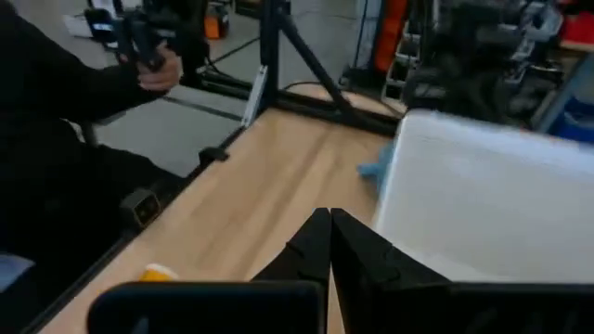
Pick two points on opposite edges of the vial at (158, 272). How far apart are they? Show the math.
Real span ≈ 3.7 cm
Edge pixels: (144, 272), (174, 272)
Span in pixels = 174 - 144 = 30 px
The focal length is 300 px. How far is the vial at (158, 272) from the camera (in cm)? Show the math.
Distance = focal length · real span / span in pixels = 300 · 3.7 / 30 = 37.0 cm
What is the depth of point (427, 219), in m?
0.394
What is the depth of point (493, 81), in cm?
40.2
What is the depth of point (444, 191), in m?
0.370
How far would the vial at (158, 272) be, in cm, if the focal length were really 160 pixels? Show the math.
Distance = focal length · real span / span in pixels = 160 · 3.7 / 30 = 19.7 cm
